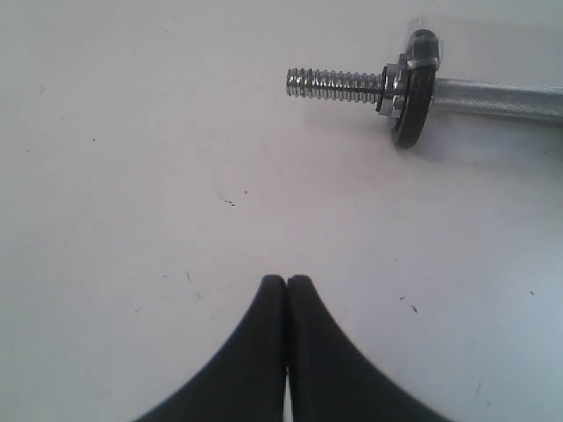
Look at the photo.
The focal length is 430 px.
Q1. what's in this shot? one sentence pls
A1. A metal bar with a threaded end and a black ring around it lies on a scuffed white surface, with dark gripper jaws at the bottom edge.

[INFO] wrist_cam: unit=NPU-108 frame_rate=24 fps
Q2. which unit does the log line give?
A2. The log gives the unit as NPU-108.

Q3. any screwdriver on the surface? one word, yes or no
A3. No

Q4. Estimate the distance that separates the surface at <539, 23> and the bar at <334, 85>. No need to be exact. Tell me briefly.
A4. Straight line: 366 millimeters.

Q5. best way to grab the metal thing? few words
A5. Grip the shaft, avoid the threads.

